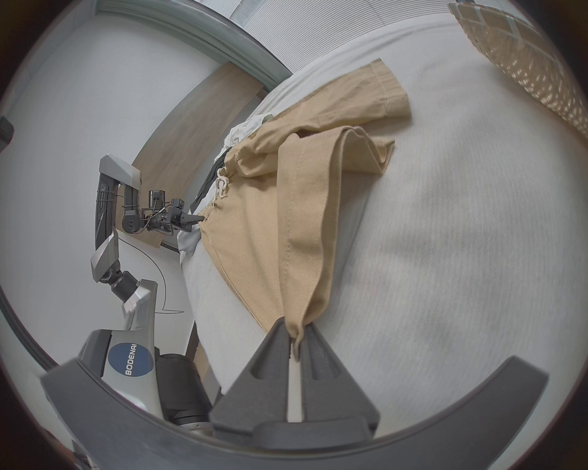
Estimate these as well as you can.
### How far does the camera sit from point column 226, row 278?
Roughly 19.6 centimetres from the viewpoint.

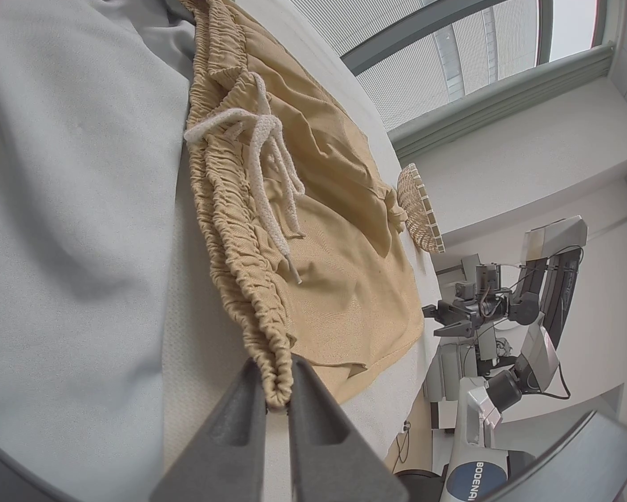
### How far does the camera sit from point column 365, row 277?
Roughly 25.2 centimetres from the viewpoint.

